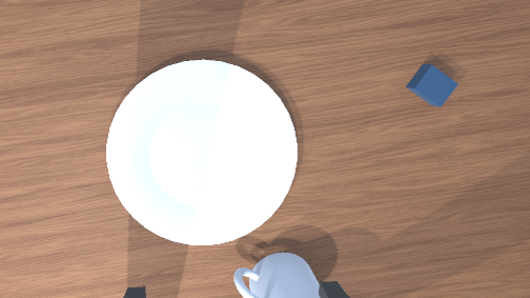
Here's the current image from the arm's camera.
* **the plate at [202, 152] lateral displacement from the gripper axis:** left by 1.2 cm
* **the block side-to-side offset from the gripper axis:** right by 23.4 cm
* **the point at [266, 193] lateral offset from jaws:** right by 6.4 cm
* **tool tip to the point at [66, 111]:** 34.2 cm
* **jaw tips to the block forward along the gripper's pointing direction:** 29.2 cm
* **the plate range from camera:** 44.7 cm
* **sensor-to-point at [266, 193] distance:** 46.1 cm
